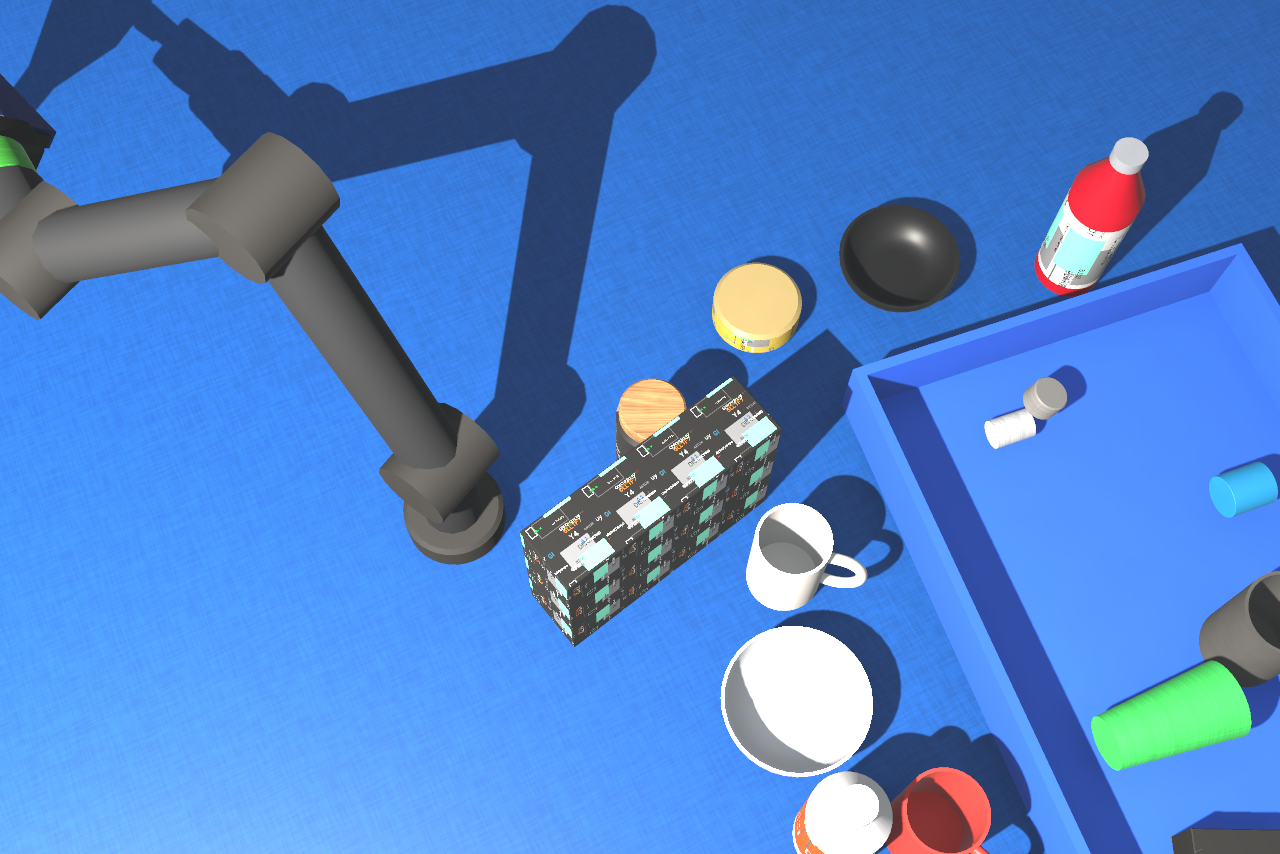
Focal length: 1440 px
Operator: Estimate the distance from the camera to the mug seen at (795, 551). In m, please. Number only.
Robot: 1.31
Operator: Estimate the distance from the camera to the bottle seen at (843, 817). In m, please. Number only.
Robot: 1.07
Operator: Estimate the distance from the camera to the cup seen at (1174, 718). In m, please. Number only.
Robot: 1.19
